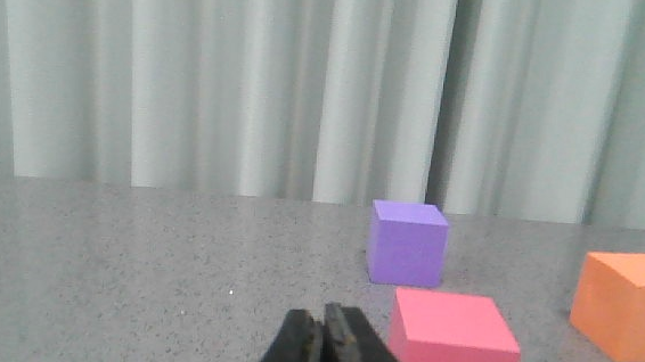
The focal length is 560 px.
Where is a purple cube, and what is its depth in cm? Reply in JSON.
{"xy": [407, 238], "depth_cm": 48.7}
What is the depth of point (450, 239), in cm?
63.3
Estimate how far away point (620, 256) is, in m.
0.44
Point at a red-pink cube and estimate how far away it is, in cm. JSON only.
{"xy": [455, 343], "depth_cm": 29.3}
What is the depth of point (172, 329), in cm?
39.4
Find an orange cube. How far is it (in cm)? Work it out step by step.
Location: (628, 309)
Opposite edges: (627, 254), (627, 361)
Size in pixels = 361 - 254 = 107 px
Real size ≈ 8.3 cm
Distance from the camera = focal length · real size / size in pixels = 560 · 8.3 / 107 = 43.4 cm
